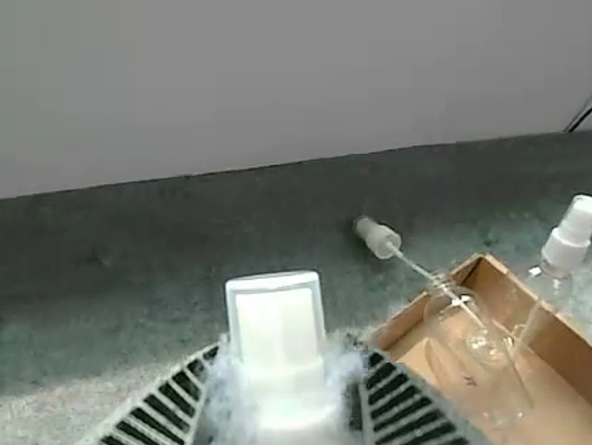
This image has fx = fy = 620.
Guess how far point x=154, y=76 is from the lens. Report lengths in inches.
17.6 inches
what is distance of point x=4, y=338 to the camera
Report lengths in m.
0.398 meters
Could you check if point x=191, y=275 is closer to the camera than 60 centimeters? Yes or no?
Yes
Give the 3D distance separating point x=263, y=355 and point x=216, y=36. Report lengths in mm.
367 millimeters
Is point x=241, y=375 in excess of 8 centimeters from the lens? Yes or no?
Yes
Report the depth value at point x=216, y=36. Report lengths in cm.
44.1 centimeters
